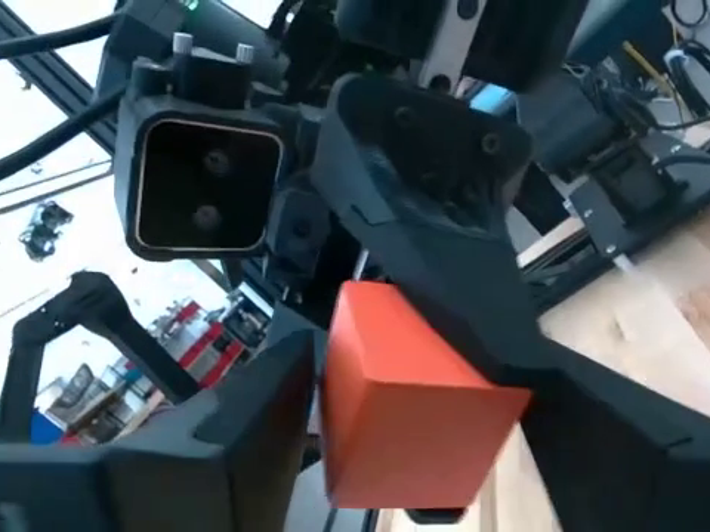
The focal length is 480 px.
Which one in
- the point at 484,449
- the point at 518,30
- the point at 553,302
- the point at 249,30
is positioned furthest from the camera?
the point at 553,302

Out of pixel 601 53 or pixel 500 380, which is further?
pixel 601 53

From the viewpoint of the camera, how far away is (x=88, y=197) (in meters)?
3.819

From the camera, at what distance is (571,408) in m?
0.077

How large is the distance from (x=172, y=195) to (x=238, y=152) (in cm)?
2.4

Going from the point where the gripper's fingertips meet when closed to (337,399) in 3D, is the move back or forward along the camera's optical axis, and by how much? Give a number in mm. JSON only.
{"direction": "back", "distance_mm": 20}

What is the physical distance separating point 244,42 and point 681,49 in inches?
50.54

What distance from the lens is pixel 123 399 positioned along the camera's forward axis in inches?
106.34

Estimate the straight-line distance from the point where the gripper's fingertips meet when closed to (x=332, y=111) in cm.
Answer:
6.4

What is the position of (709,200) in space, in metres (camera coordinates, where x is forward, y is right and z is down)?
(0.406, 0.309, -0.058)

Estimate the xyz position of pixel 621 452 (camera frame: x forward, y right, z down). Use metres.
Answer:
(0.065, 0.037, 0.026)

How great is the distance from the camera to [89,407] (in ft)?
8.632

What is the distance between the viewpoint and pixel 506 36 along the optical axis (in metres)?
0.144

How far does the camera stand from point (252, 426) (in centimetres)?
6.5

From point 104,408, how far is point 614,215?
2.856 metres

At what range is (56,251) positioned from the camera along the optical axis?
144.31 inches

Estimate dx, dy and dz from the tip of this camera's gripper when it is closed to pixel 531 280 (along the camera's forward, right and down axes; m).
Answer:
(0.404, 0.178, -0.004)

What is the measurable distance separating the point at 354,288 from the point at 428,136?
0.053 m

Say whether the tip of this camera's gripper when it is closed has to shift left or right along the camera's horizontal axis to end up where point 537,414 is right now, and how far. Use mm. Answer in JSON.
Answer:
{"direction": "right", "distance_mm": 21}

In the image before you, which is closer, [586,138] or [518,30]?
[518,30]

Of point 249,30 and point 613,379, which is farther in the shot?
point 249,30

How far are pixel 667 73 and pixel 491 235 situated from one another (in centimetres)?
134.2

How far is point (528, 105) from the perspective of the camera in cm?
42.2

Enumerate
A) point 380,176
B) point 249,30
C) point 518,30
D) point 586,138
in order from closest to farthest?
point 380,176, point 518,30, point 249,30, point 586,138

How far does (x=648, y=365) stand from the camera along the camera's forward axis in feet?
1.101

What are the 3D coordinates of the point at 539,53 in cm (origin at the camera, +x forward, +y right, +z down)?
(14.3, 5.6, -6.4)

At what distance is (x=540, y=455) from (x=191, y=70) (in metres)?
0.135
